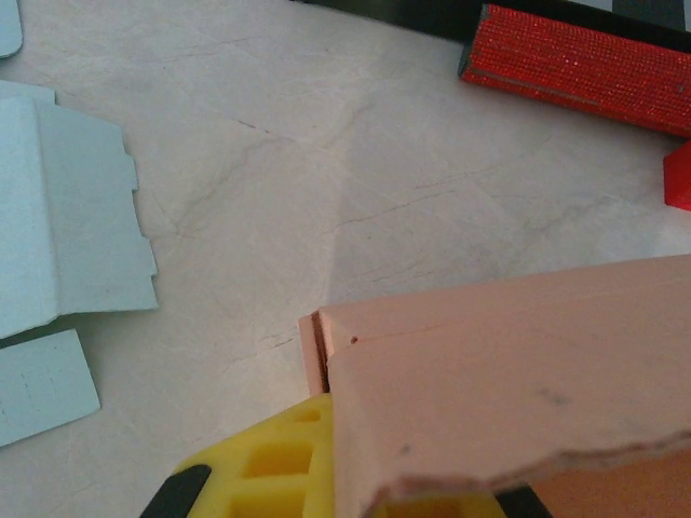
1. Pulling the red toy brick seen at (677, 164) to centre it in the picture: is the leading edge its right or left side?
left
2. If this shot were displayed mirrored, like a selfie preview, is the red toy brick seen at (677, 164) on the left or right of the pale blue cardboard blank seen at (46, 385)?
left
